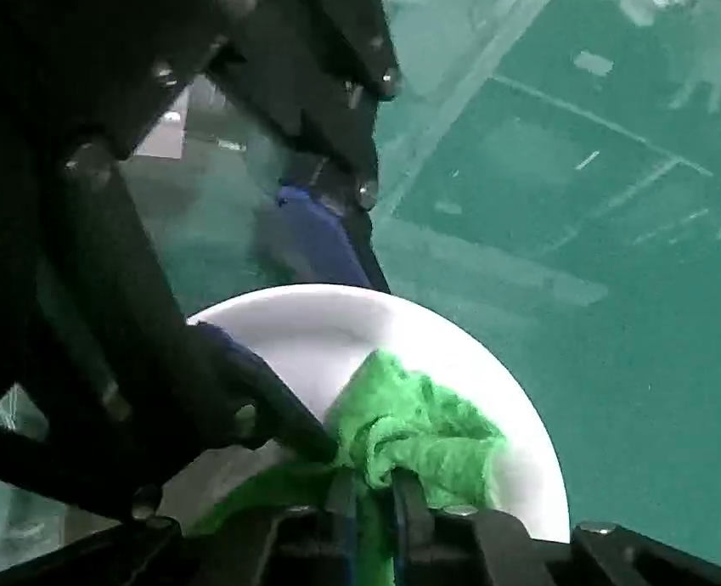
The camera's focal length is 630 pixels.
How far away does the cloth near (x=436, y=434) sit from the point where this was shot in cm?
14.7 cm
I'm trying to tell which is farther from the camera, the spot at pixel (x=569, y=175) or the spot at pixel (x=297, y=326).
The spot at pixel (x=569, y=175)
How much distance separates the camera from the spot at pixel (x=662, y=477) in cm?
20.7 cm
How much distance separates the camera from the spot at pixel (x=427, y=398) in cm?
15.2 cm
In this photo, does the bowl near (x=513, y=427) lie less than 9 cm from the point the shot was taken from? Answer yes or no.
No
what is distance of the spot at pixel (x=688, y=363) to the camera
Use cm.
22.7 cm
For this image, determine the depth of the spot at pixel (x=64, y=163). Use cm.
7.3 cm
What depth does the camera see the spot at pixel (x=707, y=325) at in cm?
23.7 cm
